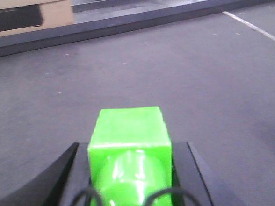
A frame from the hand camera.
**How far is the surface at (237, 46) to the cardboard box near (26, 11), in cm? Reply in plain English.**
Roughly 79.2 cm.

**Find the distance between the cardboard box near (26, 11) and the camera. (Unit: cm) Reply in plain English.**
77.0 cm or so.

**depth of the dark raised rail near (138, 20)
(Unit: cm) Reply in plain English.**
98.3 cm from the camera.

**Estimate the camera's range to the surface at (76, 162). (Unit: cm) Reply in plain English.**
Its depth is about 10.3 cm.

**Is it the case that the surface at (76, 54) is closer to the camera than the surface at (13, 90)? Write 1 for yes and 0 for no.**
0

**the depth at the surface at (144, 173), in cm? Reply in plain English.**
It's about 8.8 cm away.

